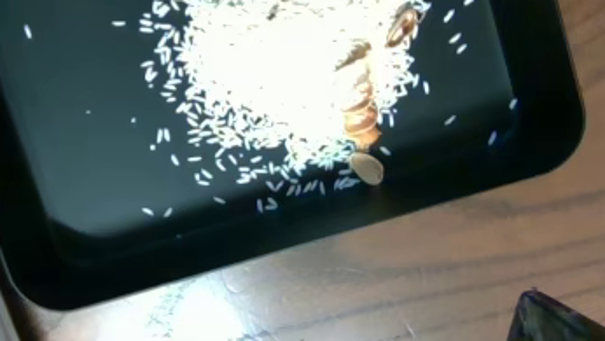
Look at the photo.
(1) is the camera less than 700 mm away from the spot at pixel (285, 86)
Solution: yep
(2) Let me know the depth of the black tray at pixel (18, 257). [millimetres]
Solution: About 262 mm from the camera.
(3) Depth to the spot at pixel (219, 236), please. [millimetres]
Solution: Around 295 mm.
